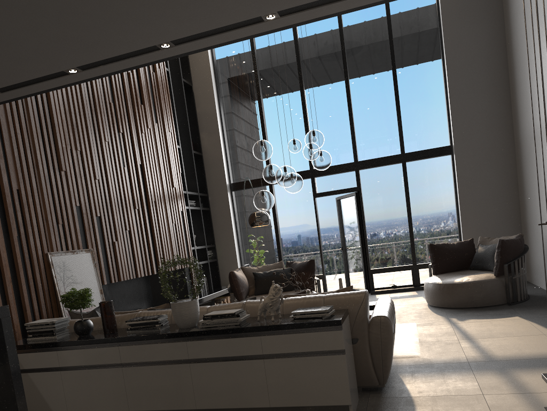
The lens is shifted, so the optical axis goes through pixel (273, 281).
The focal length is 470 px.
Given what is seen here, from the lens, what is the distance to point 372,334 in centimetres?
348

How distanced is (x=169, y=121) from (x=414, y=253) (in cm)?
495

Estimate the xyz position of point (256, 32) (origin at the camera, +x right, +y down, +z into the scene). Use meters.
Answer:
(-0.11, -1.65, 3.10)

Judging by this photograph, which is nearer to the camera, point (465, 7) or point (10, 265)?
point (10, 265)

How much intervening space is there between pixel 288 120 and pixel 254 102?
31.4 inches

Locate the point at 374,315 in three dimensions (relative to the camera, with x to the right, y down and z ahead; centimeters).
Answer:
(76, 26, 355)

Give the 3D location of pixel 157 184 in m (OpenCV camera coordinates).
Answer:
(-1.80, -1.51, 7.26)

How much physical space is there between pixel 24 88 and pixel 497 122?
7.30m

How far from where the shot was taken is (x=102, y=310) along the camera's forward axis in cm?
375

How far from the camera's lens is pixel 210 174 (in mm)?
9432

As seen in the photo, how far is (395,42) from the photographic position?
846 centimetres

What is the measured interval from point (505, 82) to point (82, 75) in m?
7.12

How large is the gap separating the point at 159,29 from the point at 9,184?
2547 millimetres

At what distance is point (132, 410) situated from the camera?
362 centimetres

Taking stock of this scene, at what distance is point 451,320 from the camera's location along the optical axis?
578 centimetres

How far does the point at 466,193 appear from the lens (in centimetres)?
820

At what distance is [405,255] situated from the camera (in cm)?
887

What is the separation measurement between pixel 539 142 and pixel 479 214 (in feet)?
5.98

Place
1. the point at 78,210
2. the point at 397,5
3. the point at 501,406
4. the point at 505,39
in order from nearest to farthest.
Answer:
the point at 501,406 → the point at 78,210 → the point at 505,39 → the point at 397,5

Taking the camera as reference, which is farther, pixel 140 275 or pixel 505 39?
pixel 505 39

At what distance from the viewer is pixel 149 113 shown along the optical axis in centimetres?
724

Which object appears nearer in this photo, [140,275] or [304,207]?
[140,275]

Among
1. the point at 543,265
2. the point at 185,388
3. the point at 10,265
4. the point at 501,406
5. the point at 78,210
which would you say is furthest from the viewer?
the point at 543,265
